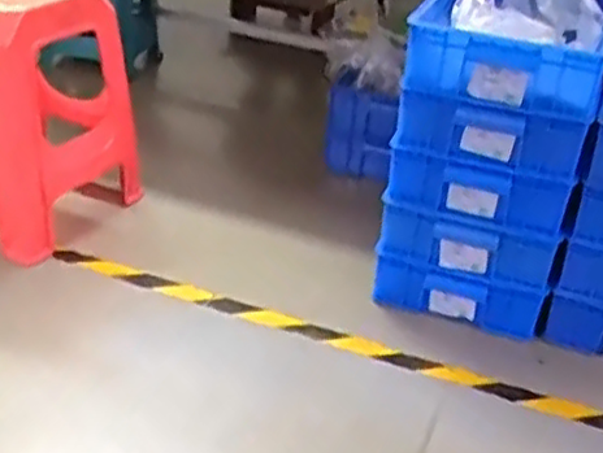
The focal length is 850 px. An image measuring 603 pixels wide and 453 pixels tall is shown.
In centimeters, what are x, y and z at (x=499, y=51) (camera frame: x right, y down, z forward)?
(27.3, -24.1, 117.3)

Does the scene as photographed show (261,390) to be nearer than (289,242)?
Yes

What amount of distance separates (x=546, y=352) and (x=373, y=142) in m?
0.56

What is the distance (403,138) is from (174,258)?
60.6cm

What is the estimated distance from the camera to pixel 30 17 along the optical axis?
1.31 metres

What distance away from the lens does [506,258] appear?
1360 mm

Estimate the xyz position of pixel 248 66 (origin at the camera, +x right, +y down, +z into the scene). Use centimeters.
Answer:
(-15.3, -46.5, 248.2)

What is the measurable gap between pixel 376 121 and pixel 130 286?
1.970 ft

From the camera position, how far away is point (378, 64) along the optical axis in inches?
67.59

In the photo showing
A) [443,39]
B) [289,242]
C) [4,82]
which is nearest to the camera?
[443,39]

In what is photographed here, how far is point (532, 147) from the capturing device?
1.24 meters

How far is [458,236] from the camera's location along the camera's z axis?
1354 millimetres

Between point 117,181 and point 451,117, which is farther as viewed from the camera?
point 117,181

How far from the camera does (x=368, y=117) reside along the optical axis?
1731mm

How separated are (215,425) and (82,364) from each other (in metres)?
0.26

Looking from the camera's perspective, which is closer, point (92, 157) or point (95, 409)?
point (95, 409)

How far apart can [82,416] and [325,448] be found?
358mm

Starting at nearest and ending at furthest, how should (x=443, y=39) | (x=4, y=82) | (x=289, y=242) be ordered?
1. (x=443, y=39)
2. (x=4, y=82)
3. (x=289, y=242)

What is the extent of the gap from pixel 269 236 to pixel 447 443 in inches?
21.78

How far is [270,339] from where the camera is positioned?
1.36 meters

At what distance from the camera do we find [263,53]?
241.9 cm

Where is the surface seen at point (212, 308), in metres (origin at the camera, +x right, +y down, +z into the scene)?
(-0.150, 0.138, 1.443)

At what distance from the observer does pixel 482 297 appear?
142.5 centimetres
